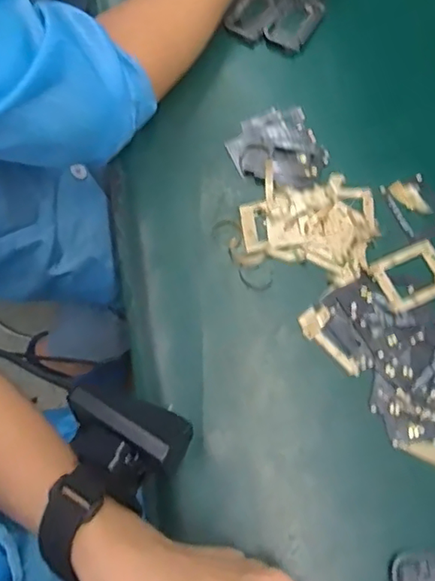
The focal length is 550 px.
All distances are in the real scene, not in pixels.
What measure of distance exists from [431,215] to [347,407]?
16.4 cm

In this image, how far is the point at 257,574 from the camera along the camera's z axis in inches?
12.28

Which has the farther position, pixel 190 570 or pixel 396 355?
pixel 396 355

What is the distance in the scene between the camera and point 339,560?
36.3cm

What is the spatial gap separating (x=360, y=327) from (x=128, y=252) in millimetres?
185

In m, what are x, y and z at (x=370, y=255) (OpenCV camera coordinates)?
(0.117, -0.030, 0.422)

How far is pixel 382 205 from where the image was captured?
0.434 meters

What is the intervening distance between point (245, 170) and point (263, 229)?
0.054m

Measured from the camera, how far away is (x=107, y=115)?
1.343 ft

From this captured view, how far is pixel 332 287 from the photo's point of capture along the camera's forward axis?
416 millimetres

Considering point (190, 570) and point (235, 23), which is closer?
point (190, 570)

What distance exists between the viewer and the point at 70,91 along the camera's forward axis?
0.378m

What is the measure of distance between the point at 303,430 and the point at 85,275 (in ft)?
1.217

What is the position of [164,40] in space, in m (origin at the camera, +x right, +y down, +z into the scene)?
(-0.046, -0.215, 0.443)

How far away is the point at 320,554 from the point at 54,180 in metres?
0.470

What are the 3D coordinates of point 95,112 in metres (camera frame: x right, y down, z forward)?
(-0.092, -0.136, 0.401)

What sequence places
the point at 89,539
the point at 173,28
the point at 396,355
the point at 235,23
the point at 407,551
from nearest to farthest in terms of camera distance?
the point at 89,539
the point at 407,551
the point at 396,355
the point at 173,28
the point at 235,23

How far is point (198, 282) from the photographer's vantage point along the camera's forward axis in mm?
425

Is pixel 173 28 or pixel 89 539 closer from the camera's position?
pixel 89 539

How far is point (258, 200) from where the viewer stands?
438mm

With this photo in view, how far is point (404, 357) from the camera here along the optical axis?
396mm

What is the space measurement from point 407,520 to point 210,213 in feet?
0.815

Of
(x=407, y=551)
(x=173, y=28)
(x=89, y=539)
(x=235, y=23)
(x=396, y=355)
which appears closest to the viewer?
(x=89, y=539)
